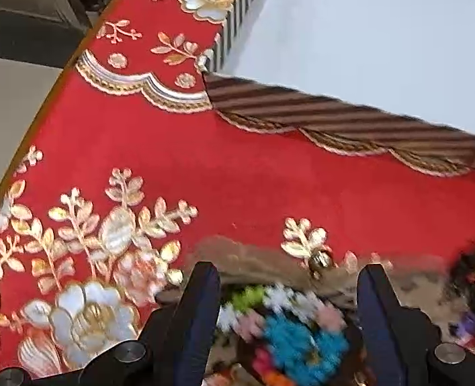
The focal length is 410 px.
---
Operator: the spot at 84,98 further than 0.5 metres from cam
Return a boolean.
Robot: false
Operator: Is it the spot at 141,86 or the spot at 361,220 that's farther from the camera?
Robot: the spot at 141,86
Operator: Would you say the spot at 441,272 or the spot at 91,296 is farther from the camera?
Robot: the spot at 91,296
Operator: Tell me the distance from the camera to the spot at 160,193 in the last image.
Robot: 0.226 metres
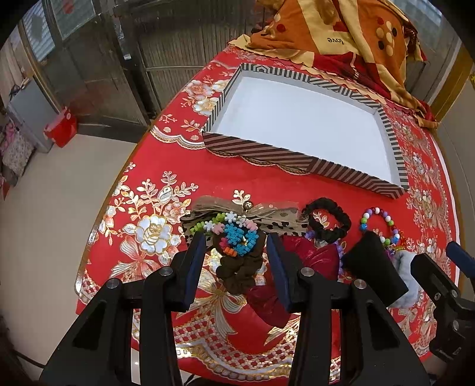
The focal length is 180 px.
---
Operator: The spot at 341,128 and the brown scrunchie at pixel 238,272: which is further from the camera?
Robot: the spot at 341,128
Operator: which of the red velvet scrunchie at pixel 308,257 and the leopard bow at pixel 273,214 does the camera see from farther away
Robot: the leopard bow
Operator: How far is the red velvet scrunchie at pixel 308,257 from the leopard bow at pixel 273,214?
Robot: 0.059 metres
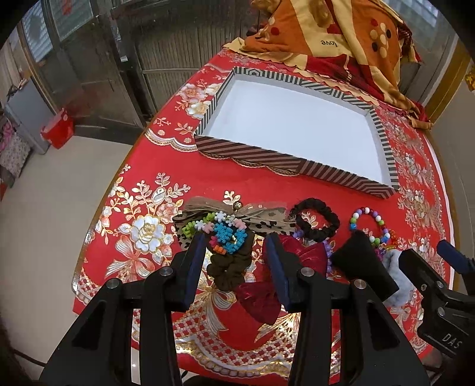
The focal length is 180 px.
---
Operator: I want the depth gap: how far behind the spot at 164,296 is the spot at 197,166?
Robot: 0.194 metres
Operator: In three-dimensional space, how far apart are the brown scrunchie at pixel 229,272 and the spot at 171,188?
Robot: 0.135 metres
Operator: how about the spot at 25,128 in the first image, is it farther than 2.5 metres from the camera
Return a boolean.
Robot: false
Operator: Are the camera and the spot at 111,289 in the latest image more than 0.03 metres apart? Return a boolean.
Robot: true
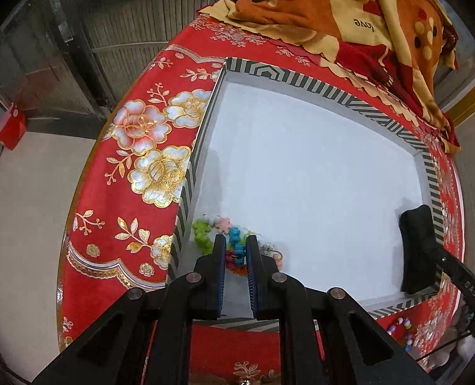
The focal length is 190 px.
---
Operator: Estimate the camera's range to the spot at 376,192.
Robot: 0.181 metres
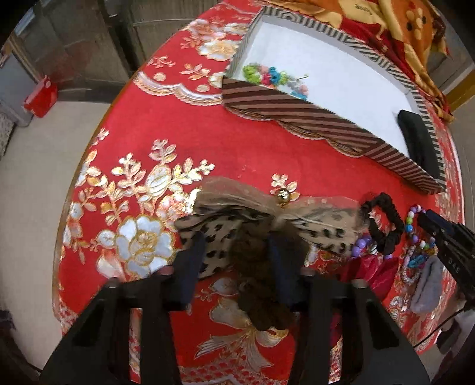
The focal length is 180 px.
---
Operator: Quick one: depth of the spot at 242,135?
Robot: 0.149 metres
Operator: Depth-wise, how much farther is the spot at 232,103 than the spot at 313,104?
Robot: 0.028 metres
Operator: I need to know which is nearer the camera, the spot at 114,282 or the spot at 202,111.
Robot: the spot at 114,282
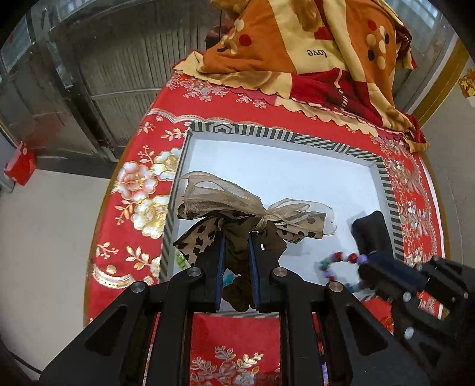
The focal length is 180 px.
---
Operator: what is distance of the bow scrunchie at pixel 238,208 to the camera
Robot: 0.118 metres
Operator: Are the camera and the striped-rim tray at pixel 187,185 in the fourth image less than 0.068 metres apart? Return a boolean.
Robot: false
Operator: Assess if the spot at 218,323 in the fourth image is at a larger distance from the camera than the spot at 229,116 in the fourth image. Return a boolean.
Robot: false
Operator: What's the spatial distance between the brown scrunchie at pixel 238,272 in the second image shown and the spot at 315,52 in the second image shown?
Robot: 0.584 metres
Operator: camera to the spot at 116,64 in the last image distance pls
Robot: 0.502 metres
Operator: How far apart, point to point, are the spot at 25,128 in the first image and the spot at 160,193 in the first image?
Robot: 1.287 metres
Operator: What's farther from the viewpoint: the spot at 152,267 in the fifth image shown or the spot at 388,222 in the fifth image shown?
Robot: the spot at 388,222 in the fifth image shown
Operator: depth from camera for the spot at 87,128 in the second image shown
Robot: 1.452 metres
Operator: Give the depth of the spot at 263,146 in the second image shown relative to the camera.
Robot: 0.218 metres
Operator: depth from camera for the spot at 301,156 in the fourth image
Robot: 0.177 metres
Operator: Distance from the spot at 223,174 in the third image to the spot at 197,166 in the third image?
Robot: 0.041 metres
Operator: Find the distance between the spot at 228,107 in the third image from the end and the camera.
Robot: 0.182 metres
